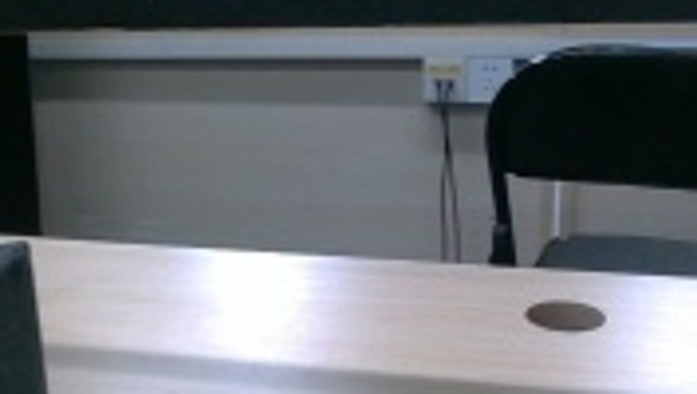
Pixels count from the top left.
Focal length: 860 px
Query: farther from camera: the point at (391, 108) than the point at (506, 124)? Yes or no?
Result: yes
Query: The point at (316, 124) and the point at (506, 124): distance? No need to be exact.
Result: The distance is about 0.7 meters.
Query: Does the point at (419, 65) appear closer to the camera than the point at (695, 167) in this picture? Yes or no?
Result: no
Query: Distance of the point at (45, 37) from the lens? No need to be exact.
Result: Estimated at 1.8 meters.
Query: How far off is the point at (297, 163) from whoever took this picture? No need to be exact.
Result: The depth is 1.7 meters.
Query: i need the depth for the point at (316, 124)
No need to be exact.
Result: About 1.7 meters.
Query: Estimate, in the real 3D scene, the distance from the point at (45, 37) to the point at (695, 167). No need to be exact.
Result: About 1.4 meters apart.
